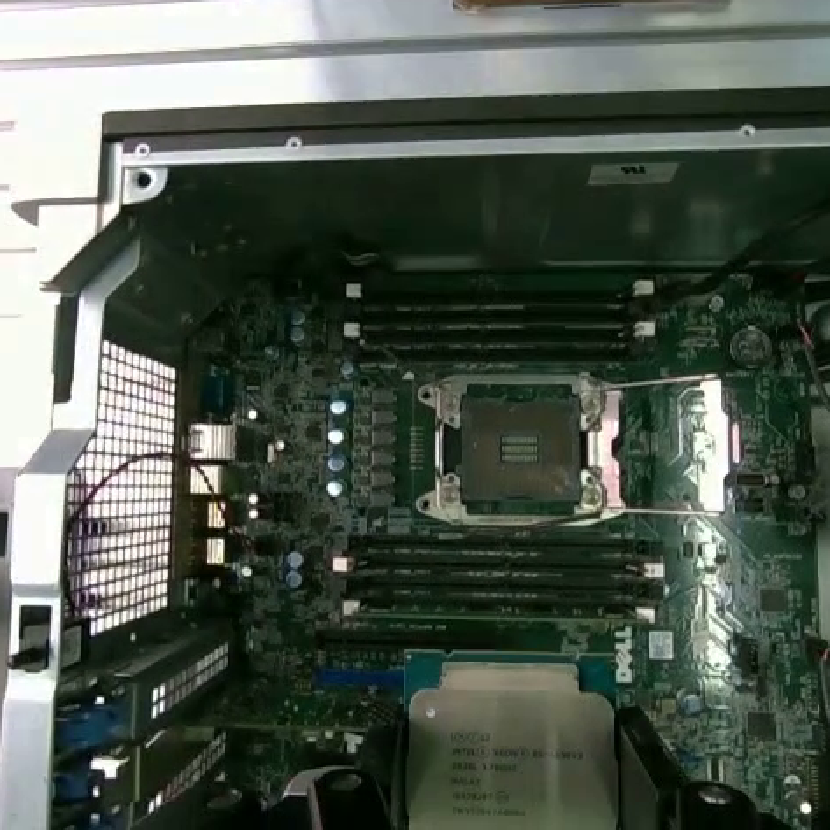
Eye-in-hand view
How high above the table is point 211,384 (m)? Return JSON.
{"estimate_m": 0.029}

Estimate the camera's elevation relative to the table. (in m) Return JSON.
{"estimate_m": 0.368}

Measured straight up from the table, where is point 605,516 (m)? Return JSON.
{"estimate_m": 0.017}

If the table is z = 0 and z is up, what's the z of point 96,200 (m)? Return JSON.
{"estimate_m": 0.166}

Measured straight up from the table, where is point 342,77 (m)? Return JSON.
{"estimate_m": 0.000}

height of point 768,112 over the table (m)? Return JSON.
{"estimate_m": 0.165}

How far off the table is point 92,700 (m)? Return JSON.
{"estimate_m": 0.133}

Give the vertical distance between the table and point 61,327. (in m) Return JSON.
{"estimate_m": 0.151}

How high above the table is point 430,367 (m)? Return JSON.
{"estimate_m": 0.019}

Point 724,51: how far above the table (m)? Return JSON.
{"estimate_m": 0.000}

